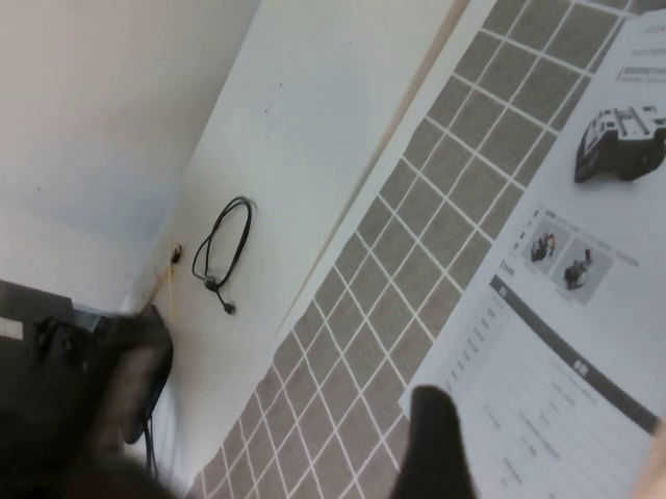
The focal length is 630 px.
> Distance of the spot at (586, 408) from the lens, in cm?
roughly 31.9 centimetres
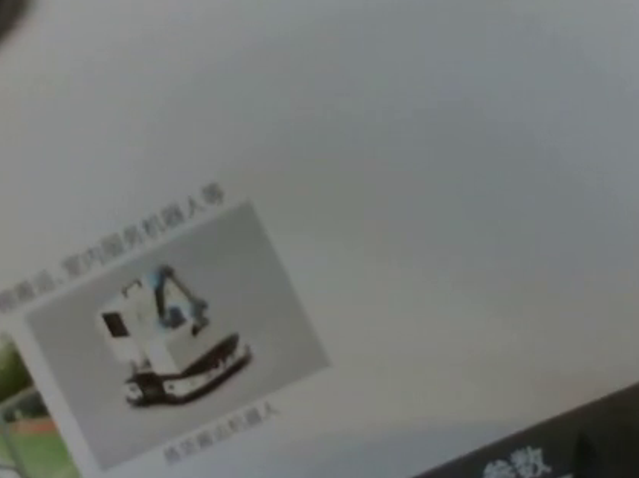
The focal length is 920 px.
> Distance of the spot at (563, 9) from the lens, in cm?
roughly 11.9 centimetres
